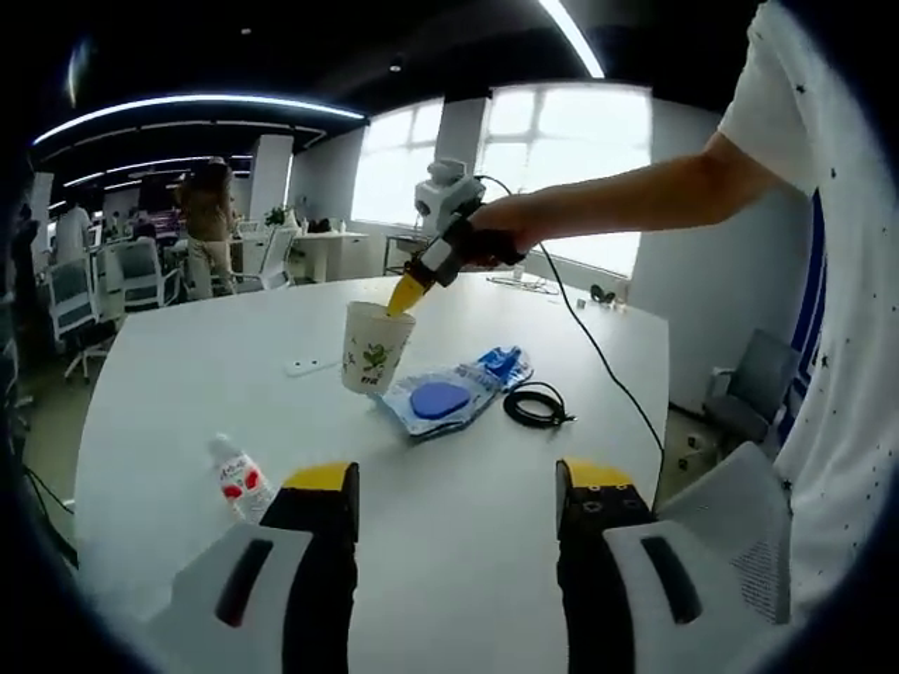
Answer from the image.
The paper cup width?
approx. 56 mm
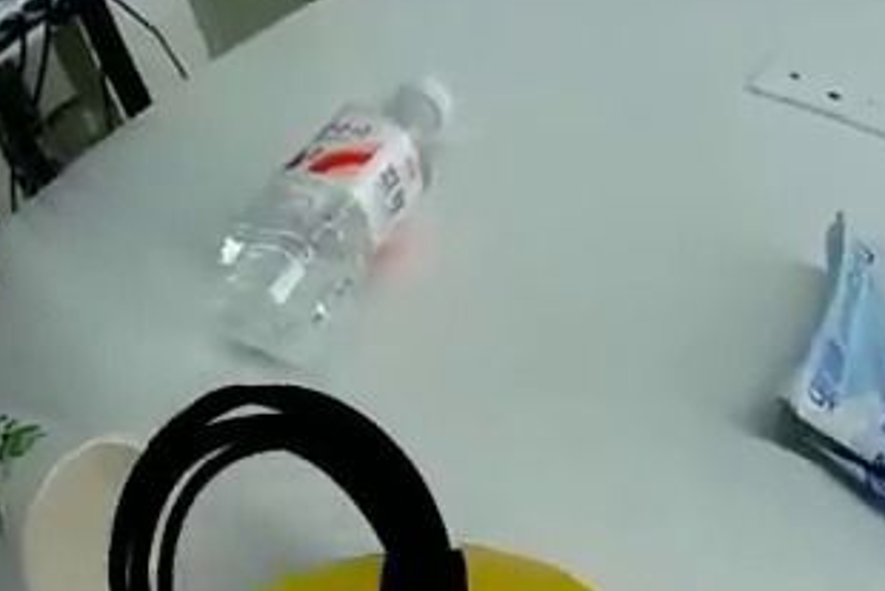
The bottle width?
approx. 56 mm
